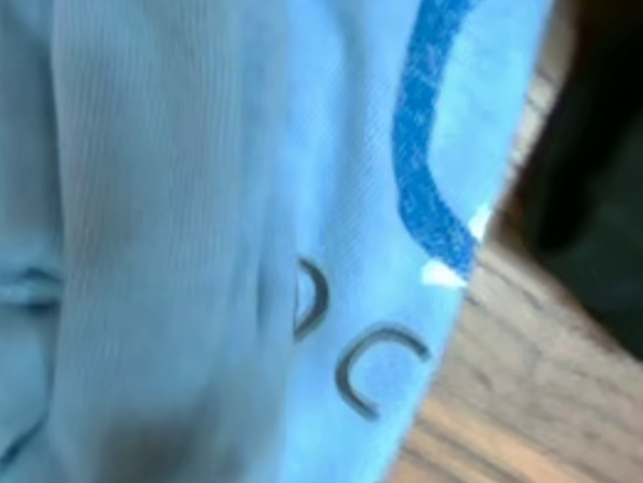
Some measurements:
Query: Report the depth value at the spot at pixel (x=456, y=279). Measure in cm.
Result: 12.3 cm from the camera.
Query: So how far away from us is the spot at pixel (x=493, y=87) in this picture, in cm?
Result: I'd say 11.9 cm.
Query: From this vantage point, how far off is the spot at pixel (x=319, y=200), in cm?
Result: Approximately 11.6 cm.
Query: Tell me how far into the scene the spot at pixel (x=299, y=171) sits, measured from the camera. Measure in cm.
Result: Roughly 11.5 cm.
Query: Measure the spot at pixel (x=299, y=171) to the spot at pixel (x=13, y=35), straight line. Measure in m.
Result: It's about 0.044 m.
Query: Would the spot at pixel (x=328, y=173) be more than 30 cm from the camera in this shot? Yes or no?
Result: no
